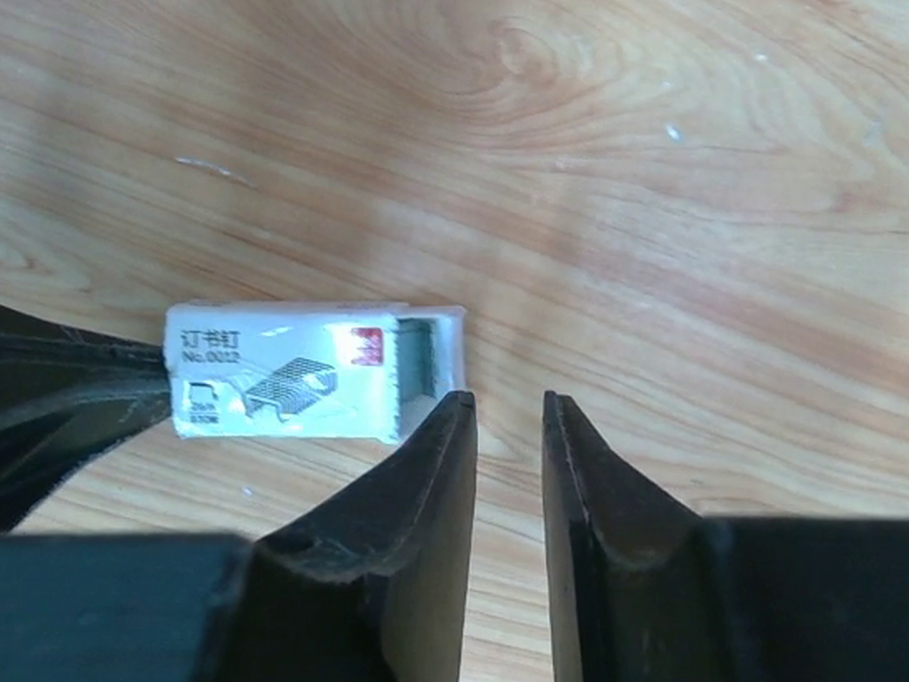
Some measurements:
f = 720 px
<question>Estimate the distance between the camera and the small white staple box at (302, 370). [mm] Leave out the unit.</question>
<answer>160</answer>
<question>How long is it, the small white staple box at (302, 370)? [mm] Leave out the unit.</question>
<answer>67</answer>
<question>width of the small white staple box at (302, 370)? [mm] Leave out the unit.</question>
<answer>30</answer>
